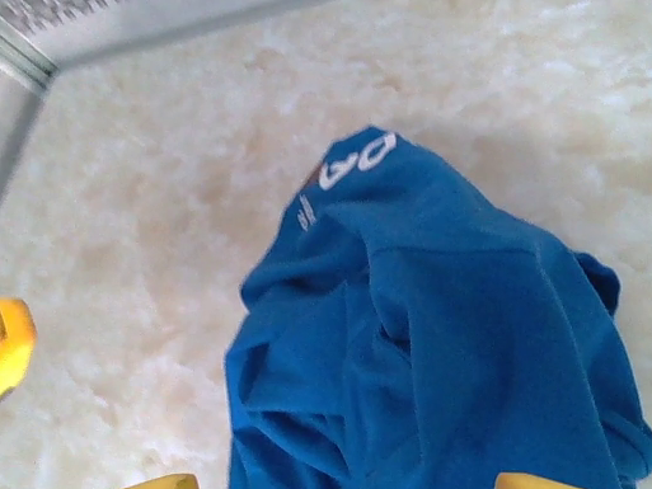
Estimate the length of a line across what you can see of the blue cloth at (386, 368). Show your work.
True size ≈ 19.5 cm
Edges: (226, 368), (629, 368)
Apparent size = 629 - 226 = 403 px
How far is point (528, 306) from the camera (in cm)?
17.4
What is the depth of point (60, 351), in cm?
47.2
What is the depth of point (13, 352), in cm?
15.5
